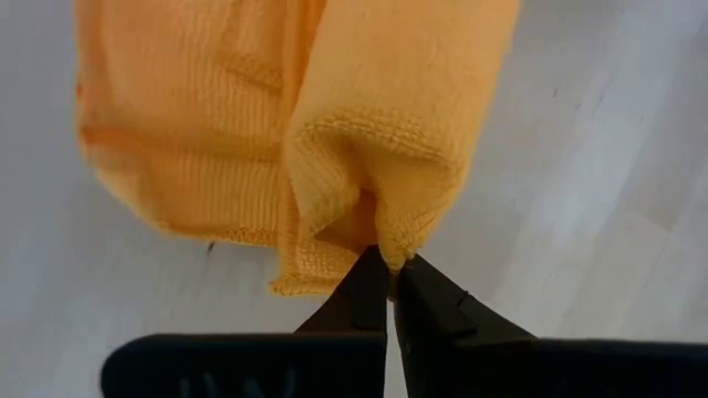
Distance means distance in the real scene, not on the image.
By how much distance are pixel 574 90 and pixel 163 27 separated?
14.4 cm

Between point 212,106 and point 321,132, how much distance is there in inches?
1.27

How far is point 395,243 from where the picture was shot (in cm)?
9.5

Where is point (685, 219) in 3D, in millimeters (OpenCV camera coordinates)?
(169, 9, 182)

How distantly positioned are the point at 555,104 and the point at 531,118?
0.042ft

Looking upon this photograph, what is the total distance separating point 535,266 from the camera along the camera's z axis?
151mm

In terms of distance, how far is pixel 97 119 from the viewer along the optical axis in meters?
0.089

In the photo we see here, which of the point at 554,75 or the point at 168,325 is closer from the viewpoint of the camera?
the point at 168,325

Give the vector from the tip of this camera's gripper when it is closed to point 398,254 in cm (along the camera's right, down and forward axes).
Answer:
(0.1, -0.5, -1.6)

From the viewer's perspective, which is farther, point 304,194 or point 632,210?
point 632,210

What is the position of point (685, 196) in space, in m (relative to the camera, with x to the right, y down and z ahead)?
(0.165, -0.003, 0.178)

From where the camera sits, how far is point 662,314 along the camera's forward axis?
0.191m

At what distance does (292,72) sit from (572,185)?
123 millimetres

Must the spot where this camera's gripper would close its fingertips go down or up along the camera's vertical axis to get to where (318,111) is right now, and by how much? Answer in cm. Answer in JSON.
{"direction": "up", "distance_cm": 4.1}

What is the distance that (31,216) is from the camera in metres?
0.089

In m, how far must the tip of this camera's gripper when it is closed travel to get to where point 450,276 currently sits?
0.039

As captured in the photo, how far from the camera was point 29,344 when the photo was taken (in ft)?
0.307

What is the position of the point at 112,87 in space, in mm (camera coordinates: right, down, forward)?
(-62, -29, 89)

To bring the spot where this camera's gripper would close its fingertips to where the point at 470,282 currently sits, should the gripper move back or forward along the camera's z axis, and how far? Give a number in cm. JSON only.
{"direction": "forward", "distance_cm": 3.1}

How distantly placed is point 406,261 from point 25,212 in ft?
0.314

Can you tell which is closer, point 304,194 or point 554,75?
point 304,194

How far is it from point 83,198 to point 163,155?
0.073 ft

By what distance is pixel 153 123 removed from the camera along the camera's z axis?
0.093 m

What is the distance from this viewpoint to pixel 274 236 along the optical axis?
0.105m

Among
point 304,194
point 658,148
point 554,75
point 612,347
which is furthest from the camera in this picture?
point 658,148

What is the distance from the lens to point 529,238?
0.147 m

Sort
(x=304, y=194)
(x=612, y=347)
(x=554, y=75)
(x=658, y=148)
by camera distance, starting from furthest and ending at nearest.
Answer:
(x=658, y=148) → (x=554, y=75) → (x=304, y=194) → (x=612, y=347)
